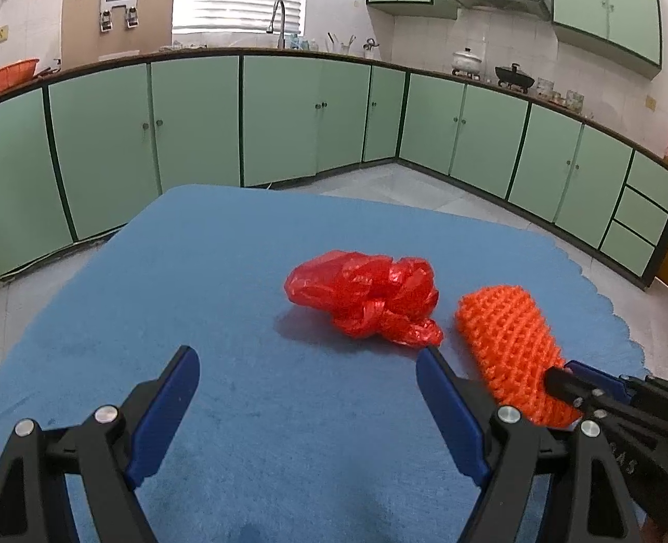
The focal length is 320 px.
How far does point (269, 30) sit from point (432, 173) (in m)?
1.53

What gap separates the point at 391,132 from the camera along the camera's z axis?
2.23 m

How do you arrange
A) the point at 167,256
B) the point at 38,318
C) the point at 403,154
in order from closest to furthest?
1. the point at 38,318
2. the point at 167,256
3. the point at 403,154

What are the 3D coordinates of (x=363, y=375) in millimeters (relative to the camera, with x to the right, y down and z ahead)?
(19, 66, 195)

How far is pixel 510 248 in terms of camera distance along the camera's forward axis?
1.155 feet

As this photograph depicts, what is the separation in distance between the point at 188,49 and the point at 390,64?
4.733 ft

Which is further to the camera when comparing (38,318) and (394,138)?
(394,138)

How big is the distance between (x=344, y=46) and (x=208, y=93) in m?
1.53

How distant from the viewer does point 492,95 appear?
65.77 inches

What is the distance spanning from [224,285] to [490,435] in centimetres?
22.9

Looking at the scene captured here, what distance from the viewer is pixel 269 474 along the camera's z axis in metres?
0.14

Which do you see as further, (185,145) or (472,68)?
(472,68)

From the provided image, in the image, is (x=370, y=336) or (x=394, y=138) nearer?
(x=370, y=336)

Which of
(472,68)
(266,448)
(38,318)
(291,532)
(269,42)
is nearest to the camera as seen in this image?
(291,532)

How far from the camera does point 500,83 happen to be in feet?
5.87

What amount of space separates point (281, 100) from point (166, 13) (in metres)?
0.77

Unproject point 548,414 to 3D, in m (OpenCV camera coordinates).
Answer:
(0.128, 0.083, 0.143)

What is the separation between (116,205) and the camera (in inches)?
44.28

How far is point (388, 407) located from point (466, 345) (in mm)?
84

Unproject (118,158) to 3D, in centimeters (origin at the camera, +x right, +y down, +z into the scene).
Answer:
(-87.6, -46.5, 103.2)

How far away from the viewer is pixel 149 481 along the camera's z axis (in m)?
0.12

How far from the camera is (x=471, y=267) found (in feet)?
1.01

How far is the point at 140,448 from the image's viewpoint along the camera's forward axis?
0.193 ft
